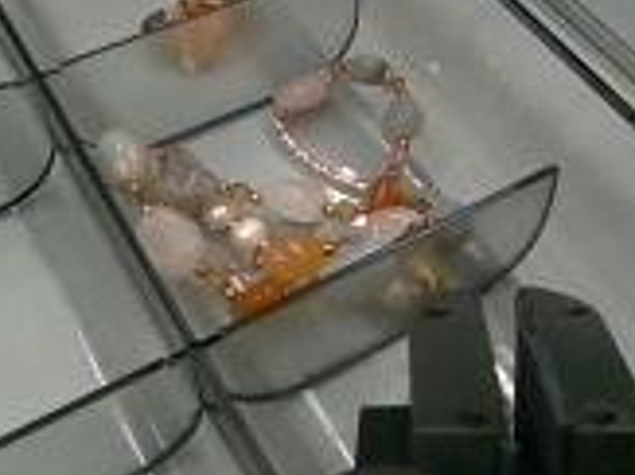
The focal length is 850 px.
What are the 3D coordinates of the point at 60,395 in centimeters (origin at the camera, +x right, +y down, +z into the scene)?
(-3.9, 2.5, 13.6)

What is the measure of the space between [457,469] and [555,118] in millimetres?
106

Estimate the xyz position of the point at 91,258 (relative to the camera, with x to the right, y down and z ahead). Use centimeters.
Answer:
(-3.8, 0.4, 14.9)

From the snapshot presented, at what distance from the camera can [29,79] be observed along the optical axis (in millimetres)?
143

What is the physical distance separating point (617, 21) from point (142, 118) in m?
0.10

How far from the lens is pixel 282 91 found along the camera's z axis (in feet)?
0.54

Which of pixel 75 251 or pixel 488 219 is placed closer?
pixel 488 219

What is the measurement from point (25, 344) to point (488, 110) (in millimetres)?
94

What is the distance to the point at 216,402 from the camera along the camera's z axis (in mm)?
115

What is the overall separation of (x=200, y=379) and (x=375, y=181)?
1.97 inches

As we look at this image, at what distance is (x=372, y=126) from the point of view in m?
0.17

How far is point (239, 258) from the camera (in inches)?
5.44

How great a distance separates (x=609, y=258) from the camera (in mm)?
144

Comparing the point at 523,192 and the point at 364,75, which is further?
the point at 364,75

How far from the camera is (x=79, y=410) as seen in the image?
0.10 metres

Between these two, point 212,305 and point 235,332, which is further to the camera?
point 212,305

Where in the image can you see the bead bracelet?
(255,216)

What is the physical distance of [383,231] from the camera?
138 millimetres

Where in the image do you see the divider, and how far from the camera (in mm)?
(383, 290), 123 mm
